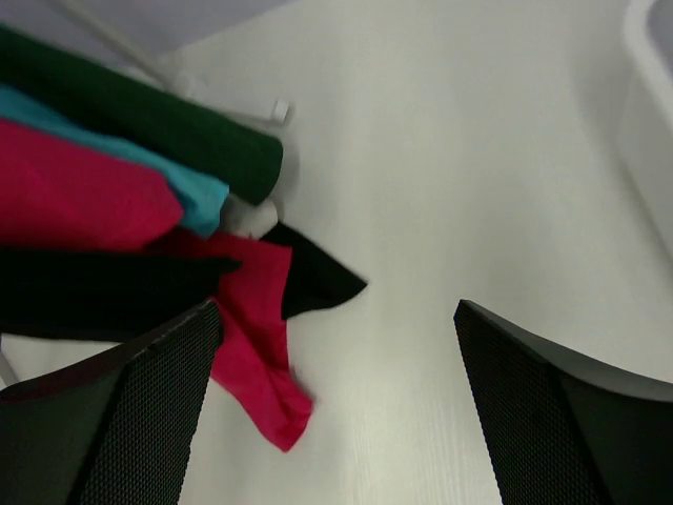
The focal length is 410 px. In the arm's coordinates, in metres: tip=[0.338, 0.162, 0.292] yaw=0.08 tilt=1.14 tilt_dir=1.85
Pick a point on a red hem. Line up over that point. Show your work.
Red hem: pixel (258, 347)
Going straight down, the gripper lands at: (454, 335)
Error right in the picture ~ -0.204 m
Error up in the picture ~ -0.010 m
Picture right, in the arm's axes = (cos(yaw), sin(yaw)) = (cos(0.08), sin(0.08)) = (0.997, 0.080)
Picture up, in the arm's axes = (-sin(yaw), cos(yaw)) = (-0.080, 0.997)
Move = error right * picture right + error up * picture up = -0.204 * (0.997, 0.080) + (-0.010) * (-0.080, 0.997) = (-0.203, -0.026) m
New position = tip + move = (0.338, 0.162) + (-0.203, -0.026) = (0.135, 0.136) m
Distance to move = sqrt((-0.203)**2 + (-0.026)**2) = 0.205 m
Lined up before moving (within 0.02 m)? 0.205 >= 0.02, so no
